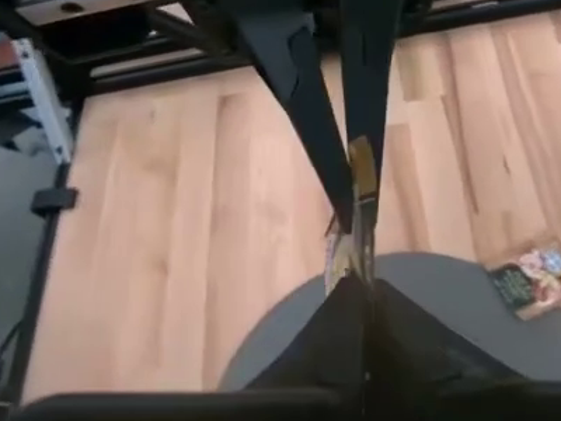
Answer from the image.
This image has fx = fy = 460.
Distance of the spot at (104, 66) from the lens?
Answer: 65.8 centimeters.
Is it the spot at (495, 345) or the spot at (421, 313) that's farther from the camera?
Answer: The spot at (495, 345).
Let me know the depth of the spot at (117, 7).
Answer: 14.6 centimeters.
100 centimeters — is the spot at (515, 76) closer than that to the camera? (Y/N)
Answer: Y.
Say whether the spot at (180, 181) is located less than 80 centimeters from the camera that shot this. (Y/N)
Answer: Y.
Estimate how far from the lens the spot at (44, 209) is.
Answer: 58.1 centimeters.
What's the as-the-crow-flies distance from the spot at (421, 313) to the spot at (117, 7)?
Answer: 12.9 centimeters.
